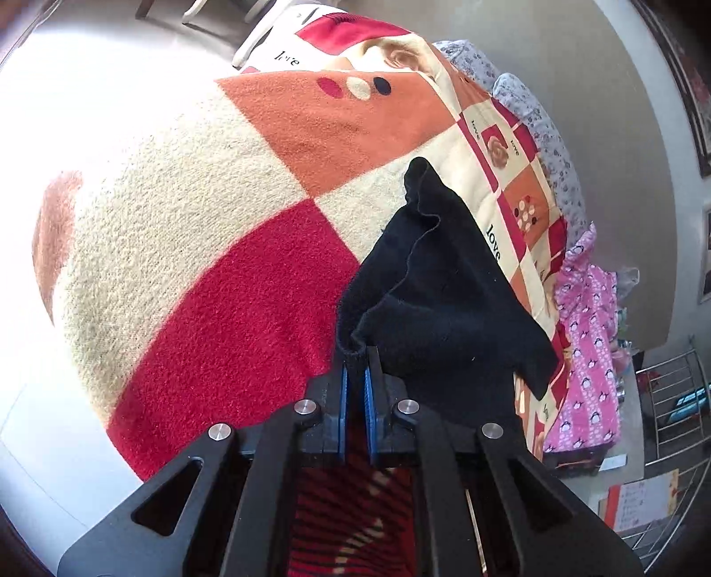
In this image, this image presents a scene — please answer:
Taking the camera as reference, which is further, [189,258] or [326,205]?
[326,205]

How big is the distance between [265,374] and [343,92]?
229mm

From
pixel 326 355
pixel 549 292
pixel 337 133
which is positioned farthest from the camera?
pixel 549 292

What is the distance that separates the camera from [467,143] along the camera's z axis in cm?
33.3

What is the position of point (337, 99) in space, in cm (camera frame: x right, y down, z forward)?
(-1.2, -15.4, 18.2)

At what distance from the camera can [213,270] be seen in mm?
89

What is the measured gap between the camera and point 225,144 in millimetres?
101

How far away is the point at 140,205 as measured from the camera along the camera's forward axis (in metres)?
0.072

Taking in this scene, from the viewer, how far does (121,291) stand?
2.55 inches

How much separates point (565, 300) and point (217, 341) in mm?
1460

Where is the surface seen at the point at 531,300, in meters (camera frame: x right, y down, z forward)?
(0.333, 0.019, 0.430)

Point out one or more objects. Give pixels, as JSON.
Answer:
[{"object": "metal rack", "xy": [676, 400]}, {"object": "pink patterned cloth", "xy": [587, 346]}, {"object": "black pants", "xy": [445, 284]}]

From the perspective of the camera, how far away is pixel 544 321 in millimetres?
465

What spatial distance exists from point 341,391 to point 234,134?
121mm

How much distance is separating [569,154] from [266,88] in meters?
1.237

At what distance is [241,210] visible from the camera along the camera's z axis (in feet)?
0.332

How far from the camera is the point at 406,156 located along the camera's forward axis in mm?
242

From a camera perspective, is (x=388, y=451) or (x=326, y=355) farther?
(x=326, y=355)
